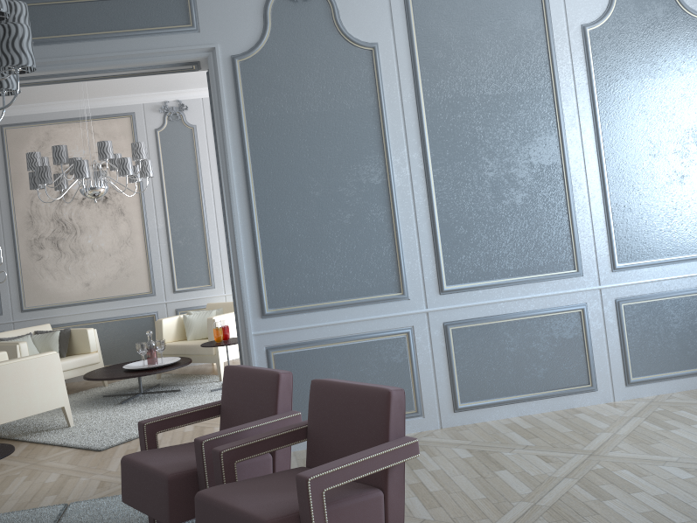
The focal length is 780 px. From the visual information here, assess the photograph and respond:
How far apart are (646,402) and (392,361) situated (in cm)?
145

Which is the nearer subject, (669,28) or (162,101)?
(669,28)

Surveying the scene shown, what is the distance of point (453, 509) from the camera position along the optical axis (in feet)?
10.4

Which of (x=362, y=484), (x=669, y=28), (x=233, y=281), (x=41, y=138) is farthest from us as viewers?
(x=41, y=138)

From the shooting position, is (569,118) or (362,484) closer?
(362,484)

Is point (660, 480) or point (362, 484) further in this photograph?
point (660, 480)

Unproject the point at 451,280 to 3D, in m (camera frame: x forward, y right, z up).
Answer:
(4.39, 0.58, -0.10)

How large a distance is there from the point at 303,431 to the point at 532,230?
214 centimetres

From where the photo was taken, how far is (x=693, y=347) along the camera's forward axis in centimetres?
462

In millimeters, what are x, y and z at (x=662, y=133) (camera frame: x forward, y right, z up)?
(4564, 1837, 752)

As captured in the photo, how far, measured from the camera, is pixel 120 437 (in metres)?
5.00

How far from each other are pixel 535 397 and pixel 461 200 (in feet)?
3.90

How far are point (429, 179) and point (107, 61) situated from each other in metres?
1.88

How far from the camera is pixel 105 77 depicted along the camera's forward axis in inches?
169

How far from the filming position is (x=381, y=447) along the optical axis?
249 centimetres

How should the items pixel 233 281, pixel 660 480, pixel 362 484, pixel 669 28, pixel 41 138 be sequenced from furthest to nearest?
pixel 41 138, pixel 669 28, pixel 233 281, pixel 660 480, pixel 362 484

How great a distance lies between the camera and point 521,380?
4462 millimetres

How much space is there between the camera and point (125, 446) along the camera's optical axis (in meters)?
4.80

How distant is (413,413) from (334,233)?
109 cm

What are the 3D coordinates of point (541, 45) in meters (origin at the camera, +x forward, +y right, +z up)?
(4.44, 1.11, 1.25)

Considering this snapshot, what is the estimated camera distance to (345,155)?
4279 mm

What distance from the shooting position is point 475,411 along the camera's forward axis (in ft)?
14.5

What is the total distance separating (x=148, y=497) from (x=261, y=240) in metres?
1.64
